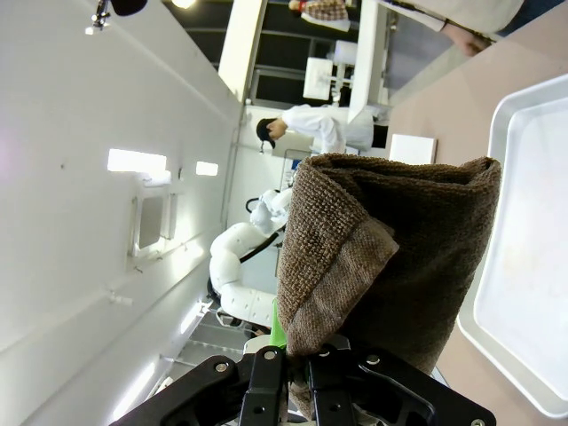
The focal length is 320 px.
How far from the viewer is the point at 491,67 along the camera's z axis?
0.45 m

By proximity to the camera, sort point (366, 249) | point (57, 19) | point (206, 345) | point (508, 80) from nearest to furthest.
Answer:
1. point (366, 249)
2. point (508, 80)
3. point (57, 19)
4. point (206, 345)

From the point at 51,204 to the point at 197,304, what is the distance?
11.264 ft

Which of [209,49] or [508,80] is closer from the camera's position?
[508,80]

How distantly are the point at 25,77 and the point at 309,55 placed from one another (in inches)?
224.40

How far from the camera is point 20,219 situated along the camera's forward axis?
1.42m

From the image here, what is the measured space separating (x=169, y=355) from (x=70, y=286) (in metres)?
2.29

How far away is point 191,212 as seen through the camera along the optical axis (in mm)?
4253

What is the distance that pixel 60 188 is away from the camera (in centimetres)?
176.3

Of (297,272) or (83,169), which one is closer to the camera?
(297,272)

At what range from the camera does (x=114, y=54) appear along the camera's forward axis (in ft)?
6.63

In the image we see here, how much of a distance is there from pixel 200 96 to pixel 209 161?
1.07 m

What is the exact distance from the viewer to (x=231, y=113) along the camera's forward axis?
537.6cm

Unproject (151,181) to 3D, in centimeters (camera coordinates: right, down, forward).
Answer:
(-131.5, -37.6, 303.0)

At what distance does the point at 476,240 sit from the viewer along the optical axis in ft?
0.36

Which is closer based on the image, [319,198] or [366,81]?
[319,198]

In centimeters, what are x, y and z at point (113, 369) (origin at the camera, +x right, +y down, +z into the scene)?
(-157.0, 138.2, 247.4)

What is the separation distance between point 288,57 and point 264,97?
0.99m

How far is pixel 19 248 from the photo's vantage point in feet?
4.66

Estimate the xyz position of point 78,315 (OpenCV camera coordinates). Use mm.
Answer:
(-1532, 717, 2010)

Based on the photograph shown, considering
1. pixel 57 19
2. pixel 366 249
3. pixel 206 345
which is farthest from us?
pixel 206 345

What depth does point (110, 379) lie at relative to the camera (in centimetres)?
241.6

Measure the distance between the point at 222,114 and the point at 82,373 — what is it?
4.15 m
